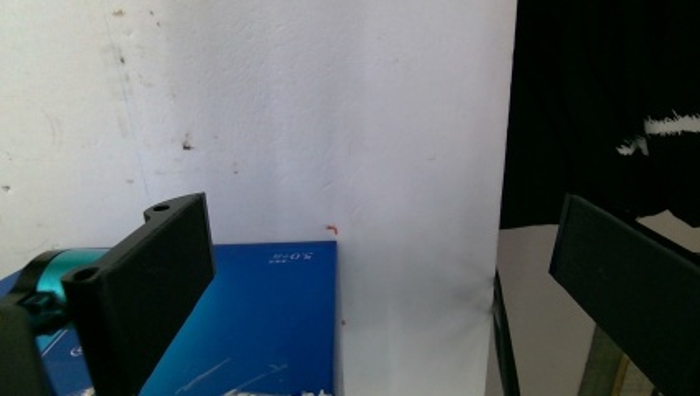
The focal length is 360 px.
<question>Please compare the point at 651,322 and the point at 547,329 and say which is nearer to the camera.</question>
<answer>The point at 651,322, it seems.</answer>
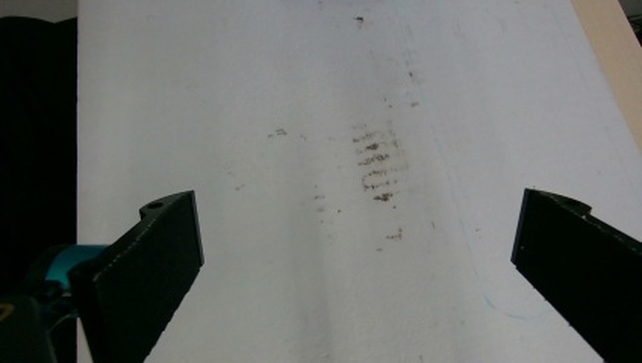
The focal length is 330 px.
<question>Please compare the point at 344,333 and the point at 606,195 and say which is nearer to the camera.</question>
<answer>The point at 344,333, it seems.</answer>
